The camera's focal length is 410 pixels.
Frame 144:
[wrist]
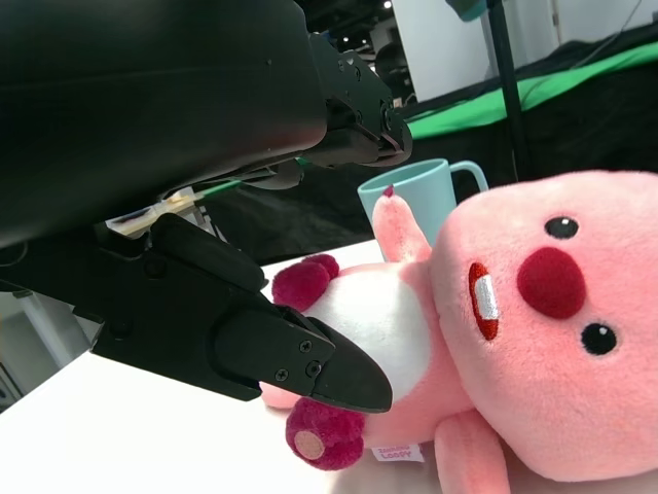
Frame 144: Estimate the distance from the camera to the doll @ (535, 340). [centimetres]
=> 13.6
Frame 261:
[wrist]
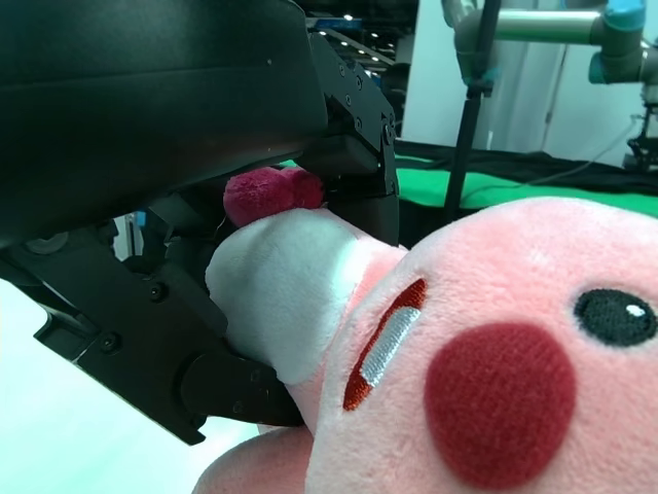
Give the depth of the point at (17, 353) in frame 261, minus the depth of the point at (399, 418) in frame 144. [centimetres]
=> 15.4
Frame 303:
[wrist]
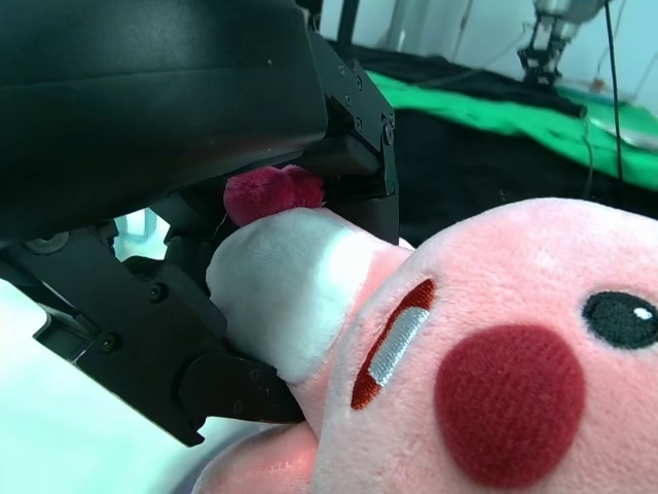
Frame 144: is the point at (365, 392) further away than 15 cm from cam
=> No.
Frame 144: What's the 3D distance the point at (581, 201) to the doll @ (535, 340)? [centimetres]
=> 5.7
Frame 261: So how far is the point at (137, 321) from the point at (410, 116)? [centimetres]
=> 253.7
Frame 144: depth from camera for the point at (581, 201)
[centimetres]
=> 15.2
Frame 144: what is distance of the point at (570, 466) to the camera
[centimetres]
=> 13.0
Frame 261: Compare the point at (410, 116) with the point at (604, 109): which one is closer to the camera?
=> point at (604, 109)
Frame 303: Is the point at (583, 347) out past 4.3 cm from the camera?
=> Yes.
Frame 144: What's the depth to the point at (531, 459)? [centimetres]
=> 13.8
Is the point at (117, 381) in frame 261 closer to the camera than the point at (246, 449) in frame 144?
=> Yes.
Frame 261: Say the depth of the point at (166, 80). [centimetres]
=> 6.1
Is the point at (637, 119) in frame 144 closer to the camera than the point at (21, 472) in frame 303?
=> No.
